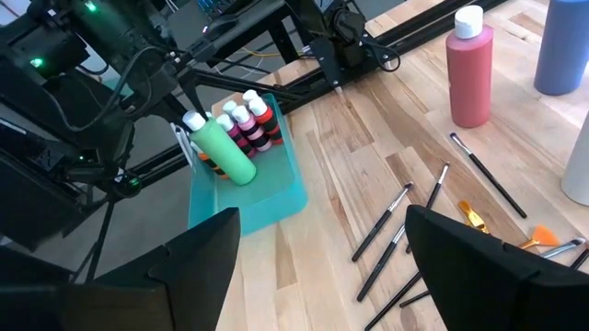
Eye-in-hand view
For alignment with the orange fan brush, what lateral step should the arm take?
Right: 24.8 cm.
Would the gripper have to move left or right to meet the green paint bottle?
Left.
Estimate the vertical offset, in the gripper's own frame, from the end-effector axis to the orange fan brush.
Down: 12.7 cm.
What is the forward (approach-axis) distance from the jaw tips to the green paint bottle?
Approx. 35.9 cm.
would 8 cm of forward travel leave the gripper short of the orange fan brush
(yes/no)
Yes.
